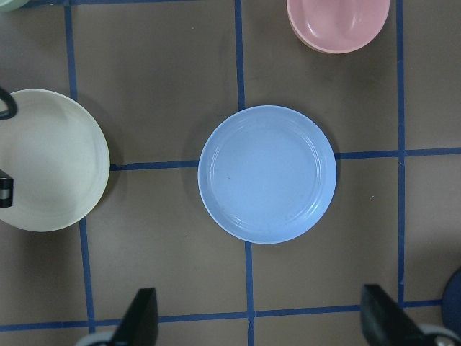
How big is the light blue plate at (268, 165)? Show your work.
Physical size ~ 20.1 cm
Edges: (267, 105), (267, 243)
Size in pixels = 243 - 105 = 138 px
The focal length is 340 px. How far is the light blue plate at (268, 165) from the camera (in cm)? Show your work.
Depth = focal length * physical size / size in pixels = 340 * 20.1 / 138 = 49.5 cm
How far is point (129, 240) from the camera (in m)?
0.508
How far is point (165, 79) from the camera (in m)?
0.489
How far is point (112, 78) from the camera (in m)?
0.487
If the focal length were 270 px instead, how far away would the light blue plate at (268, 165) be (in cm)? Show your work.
Depth = focal length * physical size / size in pixels = 270 * 20.1 / 138 = 39.3 cm
